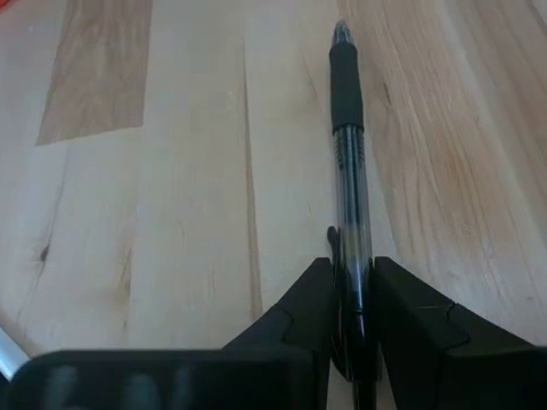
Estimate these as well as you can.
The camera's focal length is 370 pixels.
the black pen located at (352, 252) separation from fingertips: 0.5 cm.
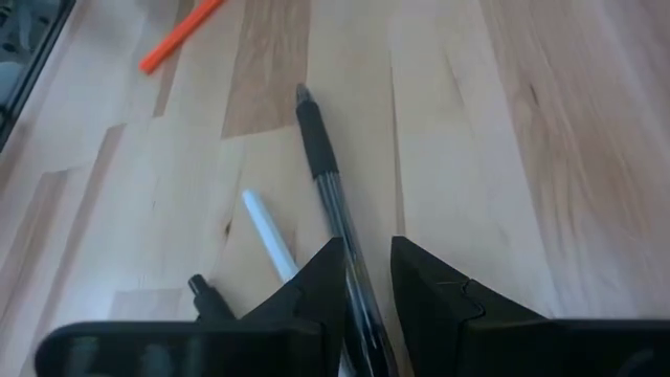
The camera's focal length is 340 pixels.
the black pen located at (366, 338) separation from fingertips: 2.8 cm.
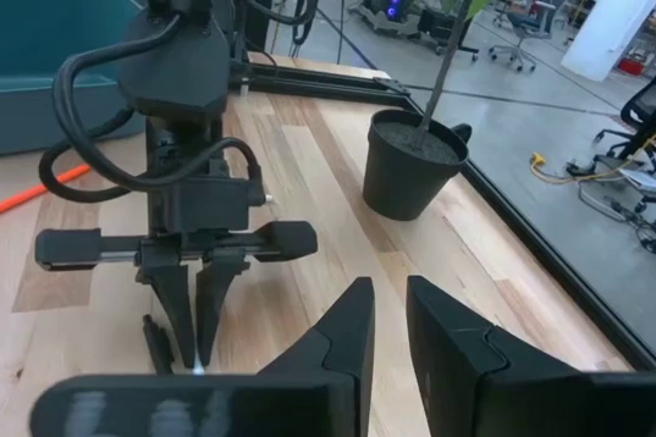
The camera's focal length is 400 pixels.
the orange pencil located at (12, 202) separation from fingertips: 39.0 cm.
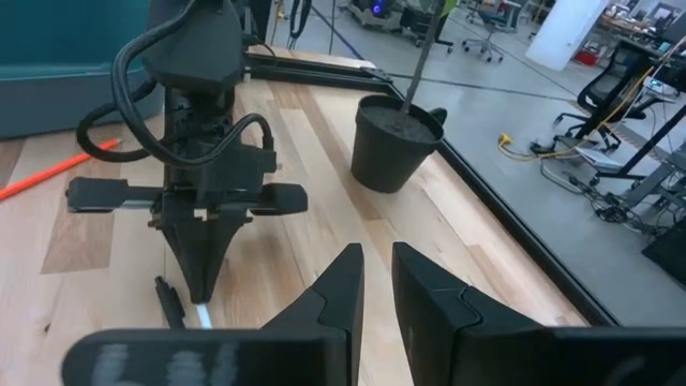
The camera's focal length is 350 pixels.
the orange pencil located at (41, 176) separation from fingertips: 39.1 cm.
